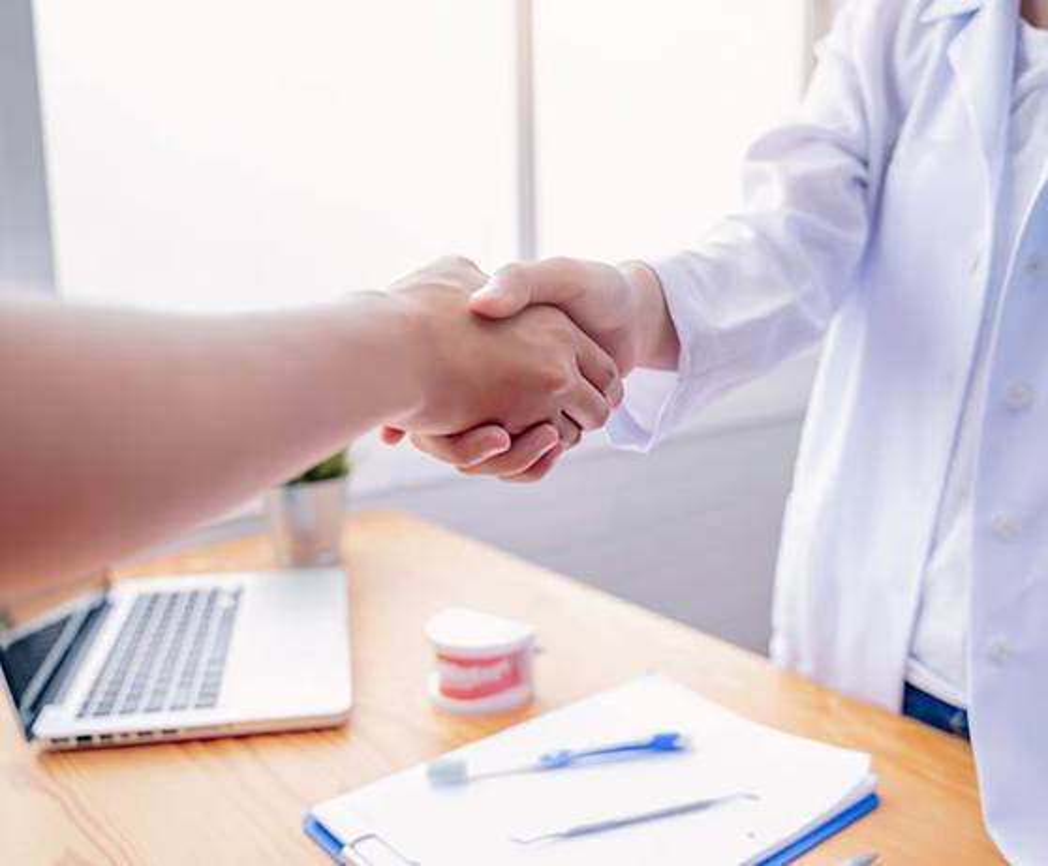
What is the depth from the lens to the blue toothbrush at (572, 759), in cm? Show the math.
Opposite edges: (425, 776), (687, 742)
True span parallel to the image plane ≈ 19.2 cm
Span in pixels = √((687 - 425)² + (776 - 742)²) = 264 px
Focal length ≈ 1050 px
Depth = focal length × true span / span in pixels = 1050 × 19.2 / 264 = 76.4 cm
